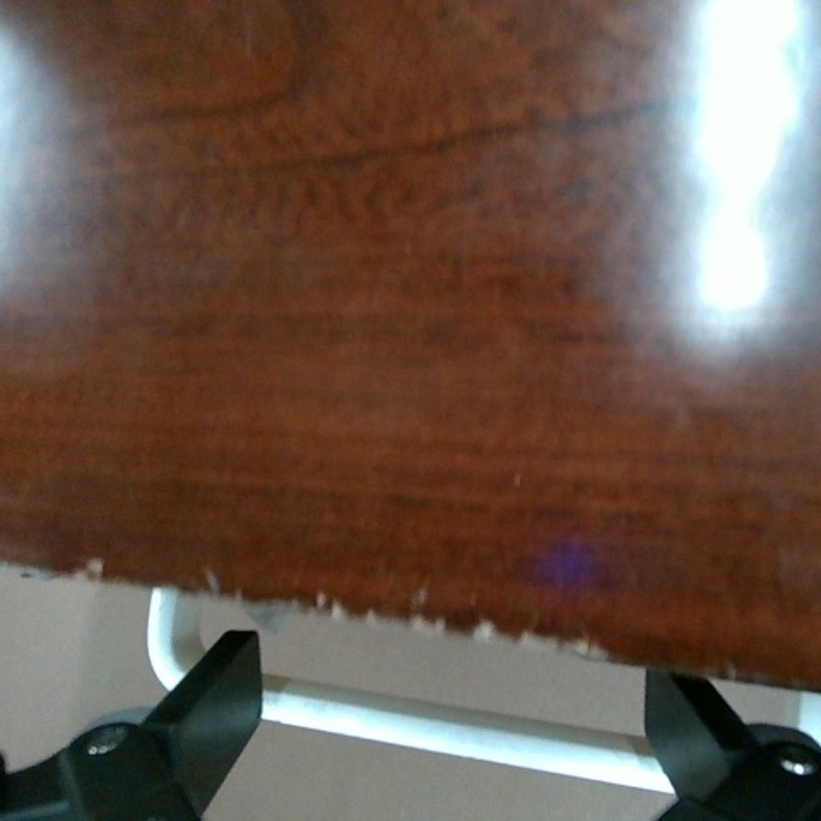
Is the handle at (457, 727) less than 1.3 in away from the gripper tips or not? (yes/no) yes
